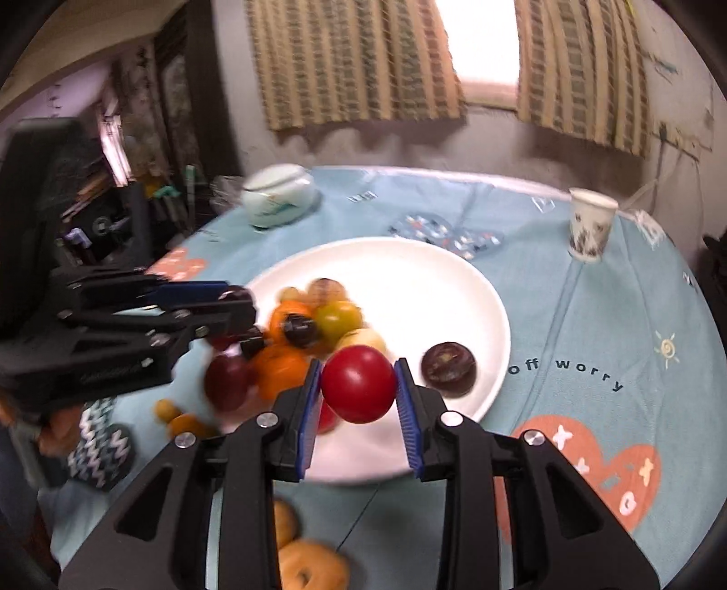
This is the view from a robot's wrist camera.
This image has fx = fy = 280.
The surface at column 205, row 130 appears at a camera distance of 1.171 metres.
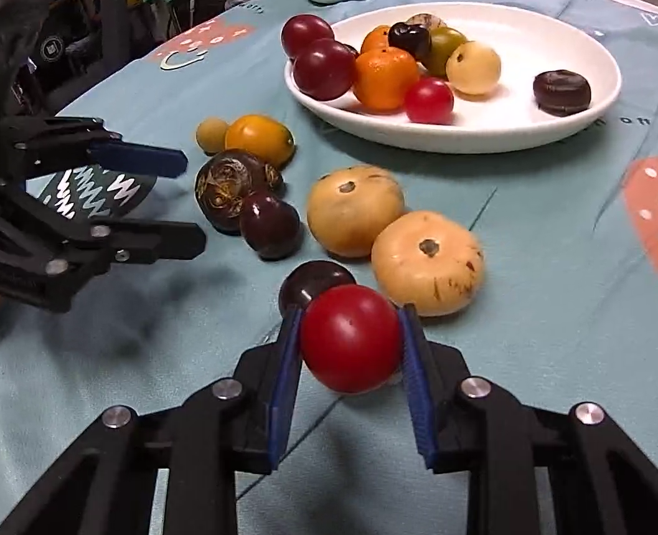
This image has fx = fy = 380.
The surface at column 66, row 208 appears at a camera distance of 0.250 metres.
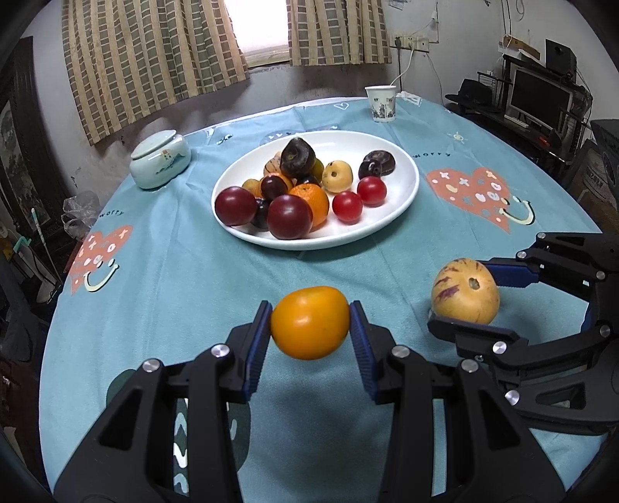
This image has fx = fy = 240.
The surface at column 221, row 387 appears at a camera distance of 0.064 metres.
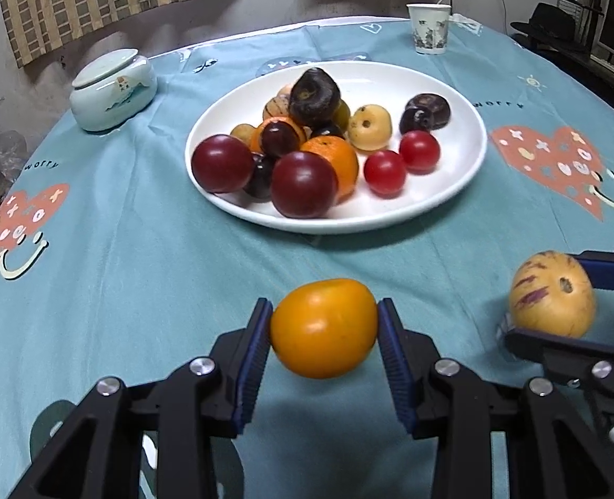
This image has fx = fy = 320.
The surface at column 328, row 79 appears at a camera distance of 0.220 metres.
